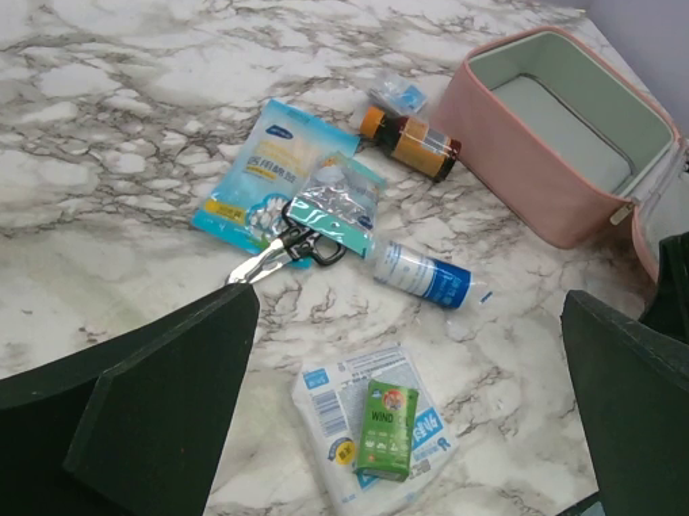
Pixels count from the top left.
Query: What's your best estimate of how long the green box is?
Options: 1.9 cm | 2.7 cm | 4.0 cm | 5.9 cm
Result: 5.9 cm
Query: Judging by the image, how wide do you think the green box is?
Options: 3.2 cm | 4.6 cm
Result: 3.2 cm
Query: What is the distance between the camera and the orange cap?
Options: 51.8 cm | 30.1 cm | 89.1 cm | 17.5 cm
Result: 51.8 cm
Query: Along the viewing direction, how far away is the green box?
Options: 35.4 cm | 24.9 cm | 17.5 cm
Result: 35.4 cm
